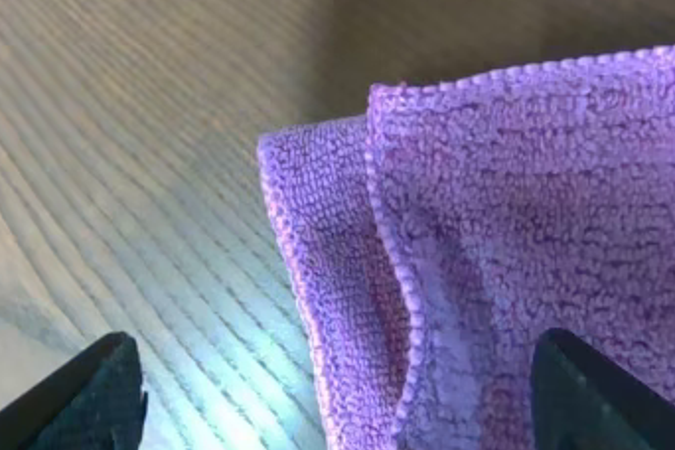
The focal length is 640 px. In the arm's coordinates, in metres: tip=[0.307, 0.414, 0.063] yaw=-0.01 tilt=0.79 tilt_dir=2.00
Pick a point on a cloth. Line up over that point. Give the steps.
Cloth: pixel (650, 220)
Spot straight below the gripper: (376, 370)
Error right in the image ≈ 0.048 m
Error up in the image ≈ 0.025 m
Image right, in the arm's axes = (cos(yaw), sin(yaw)) = (cos(-0.01), sin(-0.01)) = (1.000, -0.010)
Image up, in the arm's axes = (-sin(yaw), cos(yaw)) = (0.010, 1.000)
Move = error right · image right + error up · image up = 0.048 · (1.000, -0.010) + 0.025 · (0.010, 1.000) = (0.048, 0.025) m
Goal = tip + move = (0.307, 0.414) + (0.048, 0.025) = (0.355, 0.439) m
Length of the move = √(0.048² + 0.025²) = 0.054 m
Lined up to begin with (within 0.02 m)? 0.054 ≥ 0.02, so no
